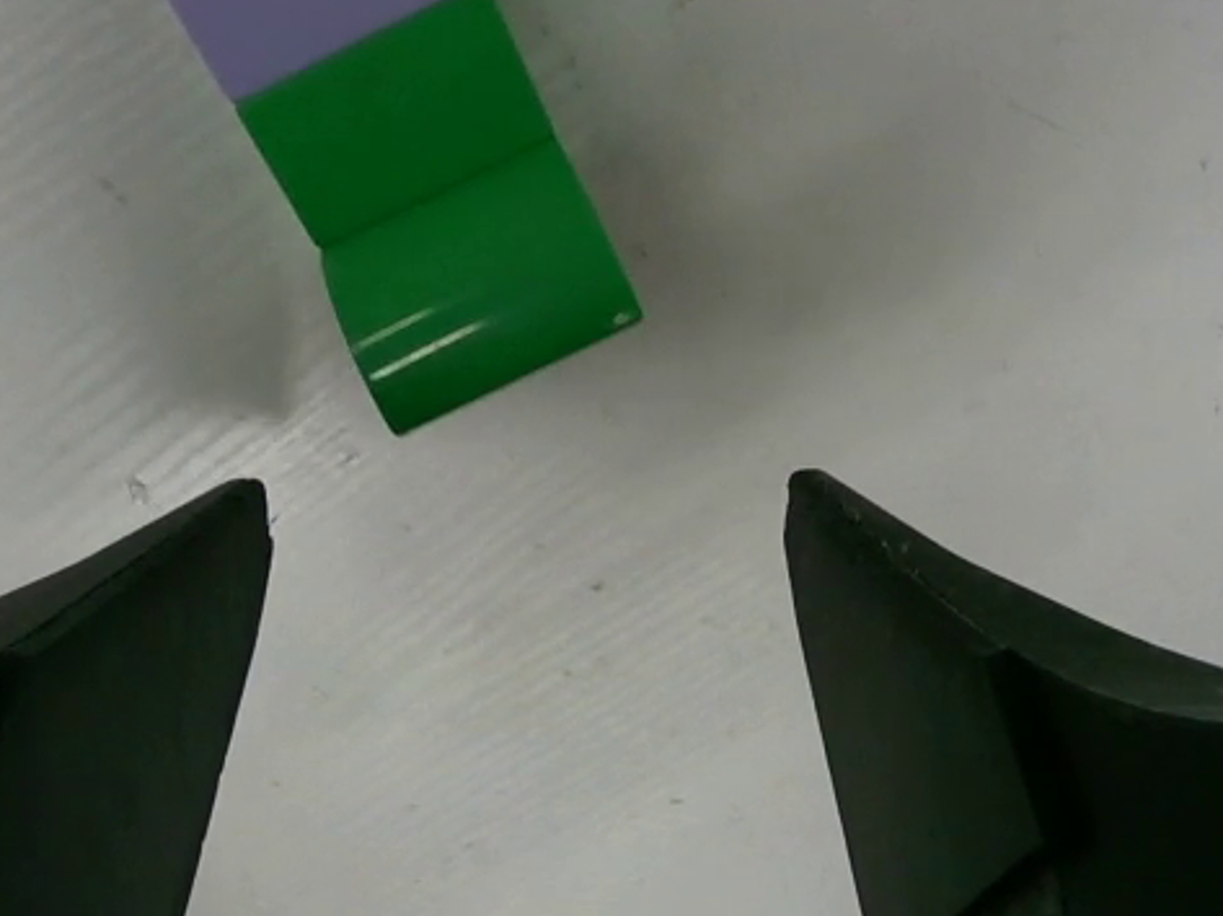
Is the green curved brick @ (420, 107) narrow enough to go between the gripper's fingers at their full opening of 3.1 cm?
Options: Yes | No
Yes

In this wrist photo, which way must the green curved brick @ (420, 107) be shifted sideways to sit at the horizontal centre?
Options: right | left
right

